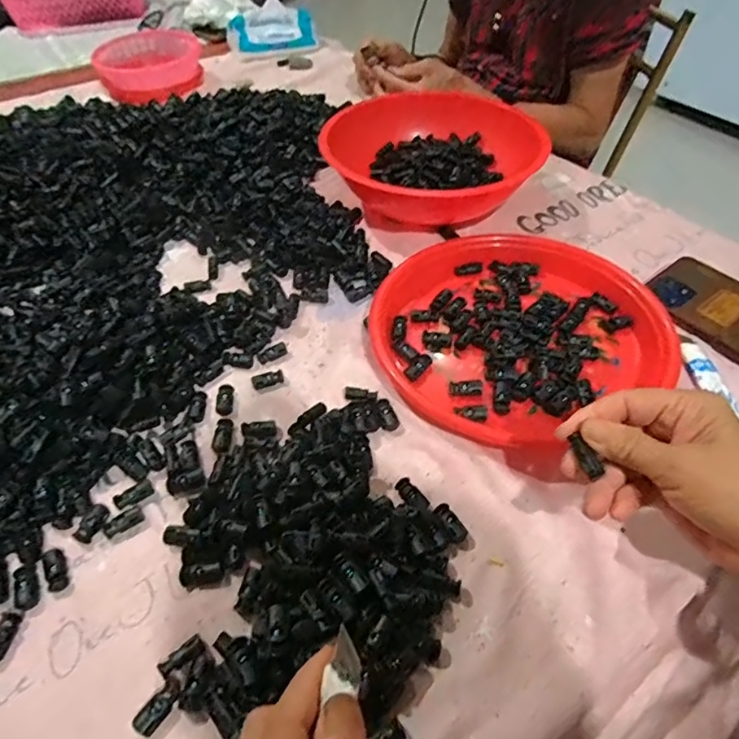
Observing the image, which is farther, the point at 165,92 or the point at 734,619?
the point at 165,92

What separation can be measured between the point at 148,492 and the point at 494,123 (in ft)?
1.864

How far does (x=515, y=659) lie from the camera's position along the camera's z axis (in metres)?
0.308

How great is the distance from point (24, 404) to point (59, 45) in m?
1.000

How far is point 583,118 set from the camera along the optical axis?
836mm

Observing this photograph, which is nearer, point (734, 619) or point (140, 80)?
point (734, 619)

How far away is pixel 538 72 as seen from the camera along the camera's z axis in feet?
2.774

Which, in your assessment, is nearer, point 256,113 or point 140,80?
point 256,113

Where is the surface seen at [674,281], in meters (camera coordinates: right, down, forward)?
(0.294, -0.085, 0.502)

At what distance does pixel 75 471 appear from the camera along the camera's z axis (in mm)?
385

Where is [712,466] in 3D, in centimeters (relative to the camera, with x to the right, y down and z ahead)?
(17.6, 5.0, 26.8)

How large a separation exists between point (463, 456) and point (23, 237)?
0.508 m

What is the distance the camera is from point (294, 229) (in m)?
0.561

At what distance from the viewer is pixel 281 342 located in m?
0.476

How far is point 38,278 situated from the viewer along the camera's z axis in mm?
543

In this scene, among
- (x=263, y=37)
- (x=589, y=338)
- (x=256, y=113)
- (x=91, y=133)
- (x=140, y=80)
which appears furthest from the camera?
(x=263, y=37)

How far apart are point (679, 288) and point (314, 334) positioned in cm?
35.0

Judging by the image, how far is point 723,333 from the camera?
0.463 m

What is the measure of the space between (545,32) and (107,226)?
0.710 meters

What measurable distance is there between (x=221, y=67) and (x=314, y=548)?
3.092 ft

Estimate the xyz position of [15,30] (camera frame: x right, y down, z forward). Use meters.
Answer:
(-0.749, -0.716, 1.100)

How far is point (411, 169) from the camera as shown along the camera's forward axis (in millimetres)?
636

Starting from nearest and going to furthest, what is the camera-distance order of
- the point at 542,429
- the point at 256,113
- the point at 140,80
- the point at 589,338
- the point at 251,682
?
the point at 251,682
the point at 542,429
the point at 589,338
the point at 256,113
the point at 140,80
